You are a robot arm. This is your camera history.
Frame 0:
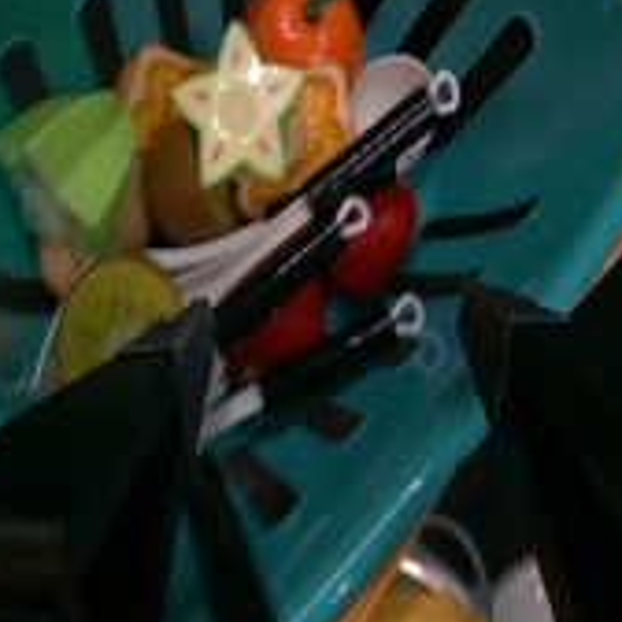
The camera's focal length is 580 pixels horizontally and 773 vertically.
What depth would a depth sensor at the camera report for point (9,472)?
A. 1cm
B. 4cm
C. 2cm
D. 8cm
D
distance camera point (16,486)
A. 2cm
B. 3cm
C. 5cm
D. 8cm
D
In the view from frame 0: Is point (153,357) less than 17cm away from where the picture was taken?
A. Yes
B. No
A
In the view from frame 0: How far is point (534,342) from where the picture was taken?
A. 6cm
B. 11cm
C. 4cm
B
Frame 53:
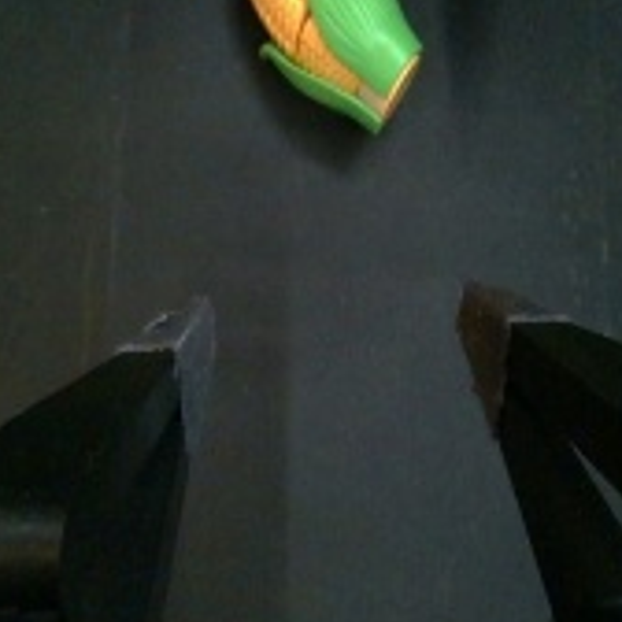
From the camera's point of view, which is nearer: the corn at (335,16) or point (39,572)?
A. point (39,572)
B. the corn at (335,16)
A
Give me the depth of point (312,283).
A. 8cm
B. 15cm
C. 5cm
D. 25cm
D
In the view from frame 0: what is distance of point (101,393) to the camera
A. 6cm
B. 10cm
B
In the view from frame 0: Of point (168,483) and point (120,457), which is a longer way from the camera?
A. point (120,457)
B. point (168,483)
B
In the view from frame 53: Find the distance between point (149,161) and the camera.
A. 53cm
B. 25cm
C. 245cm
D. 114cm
B
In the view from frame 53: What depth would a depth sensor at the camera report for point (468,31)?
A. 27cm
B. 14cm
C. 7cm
A
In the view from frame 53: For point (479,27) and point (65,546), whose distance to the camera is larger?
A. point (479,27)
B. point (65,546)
A
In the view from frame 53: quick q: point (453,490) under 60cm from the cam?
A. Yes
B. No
A
